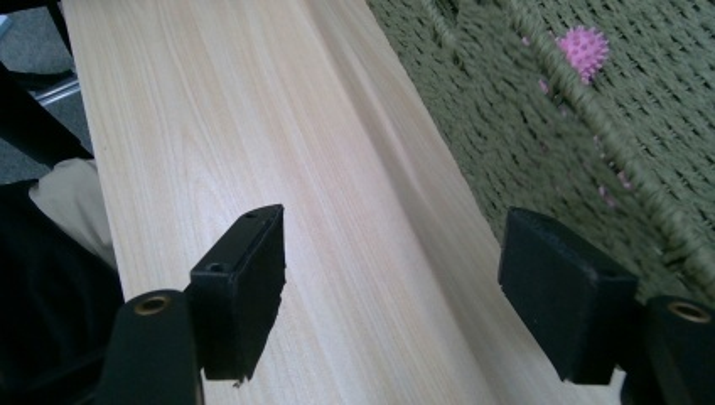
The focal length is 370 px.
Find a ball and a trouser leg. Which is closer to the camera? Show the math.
Ball: at (585, 48), depth ≈ 21.0 cm
Trouser leg: at (71, 203), depth ≈ 34.5 cm
Comparison: 21.0 < 34.5
Answer: ball
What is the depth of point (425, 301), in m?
0.209
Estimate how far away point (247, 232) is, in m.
0.085
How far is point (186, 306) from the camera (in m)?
0.066
